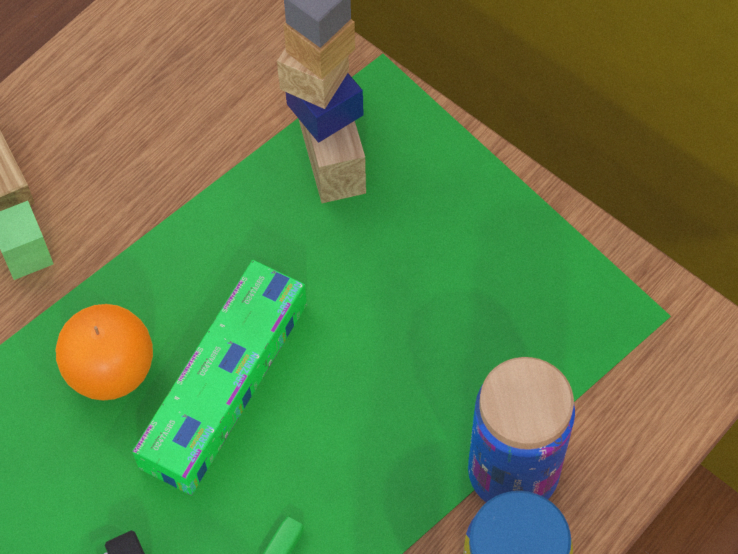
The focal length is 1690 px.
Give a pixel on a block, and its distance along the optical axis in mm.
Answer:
(22, 241), 1296 mm

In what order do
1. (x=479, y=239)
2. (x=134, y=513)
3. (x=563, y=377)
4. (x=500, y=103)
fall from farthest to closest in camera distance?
(x=500, y=103), (x=479, y=239), (x=134, y=513), (x=563, y=377)

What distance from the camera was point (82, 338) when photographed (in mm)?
1236

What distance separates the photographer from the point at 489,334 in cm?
130.5

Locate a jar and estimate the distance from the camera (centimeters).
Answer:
[520, 429], 112.0 centimeters

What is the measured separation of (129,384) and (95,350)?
38mm

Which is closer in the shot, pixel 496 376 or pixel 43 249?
pixel 496 376

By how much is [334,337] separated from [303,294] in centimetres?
4.3

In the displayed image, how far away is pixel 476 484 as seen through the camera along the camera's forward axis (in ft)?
4.033

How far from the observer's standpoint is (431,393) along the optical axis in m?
1.284

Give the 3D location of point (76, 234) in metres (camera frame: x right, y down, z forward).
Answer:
(-0.234, -0.034, 1.351)

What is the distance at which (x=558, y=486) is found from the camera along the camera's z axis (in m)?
1.251

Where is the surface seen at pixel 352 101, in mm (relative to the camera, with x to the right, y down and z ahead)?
(-12, -135, 1300)

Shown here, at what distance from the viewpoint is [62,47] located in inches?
56.41

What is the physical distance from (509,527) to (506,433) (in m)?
0.069

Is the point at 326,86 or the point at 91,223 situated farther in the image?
the point at 91,223

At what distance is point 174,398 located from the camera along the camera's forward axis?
124.4 cm

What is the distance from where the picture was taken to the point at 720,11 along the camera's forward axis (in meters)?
1.362

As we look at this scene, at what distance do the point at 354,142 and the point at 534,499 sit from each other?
35.9cm
